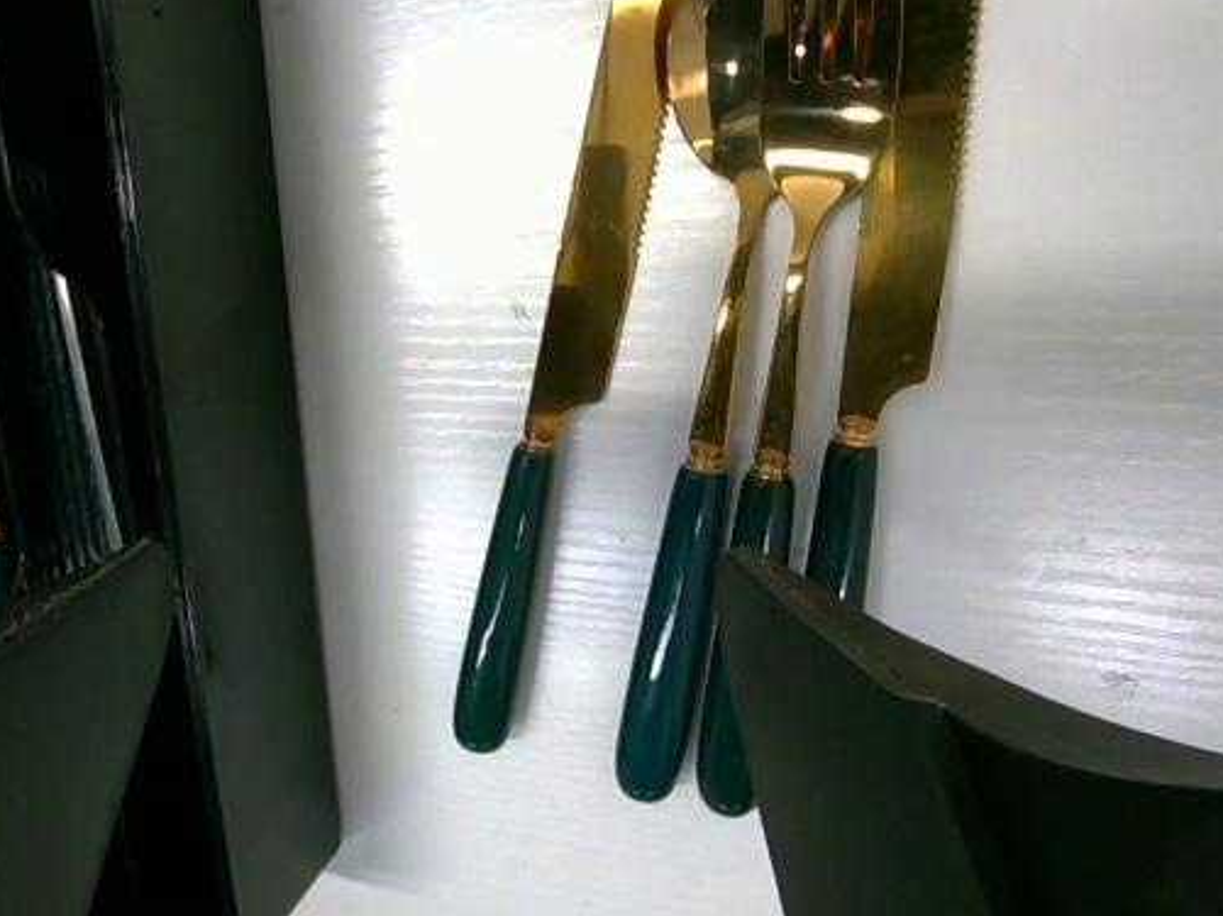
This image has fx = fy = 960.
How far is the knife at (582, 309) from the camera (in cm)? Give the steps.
Actual size ≈ 1.6 cm
Endpoints: (550, 302), (621, 319)
Size in the image = sqrt((621 - 550)^2 + (319 - 302)^2) = 73 px
Depth = focal length * actual size / size in the image = 960 * 1.6 / 73 = 21.0 cm
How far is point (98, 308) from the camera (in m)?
0.239
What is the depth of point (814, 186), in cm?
17.8
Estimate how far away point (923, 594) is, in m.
0.195
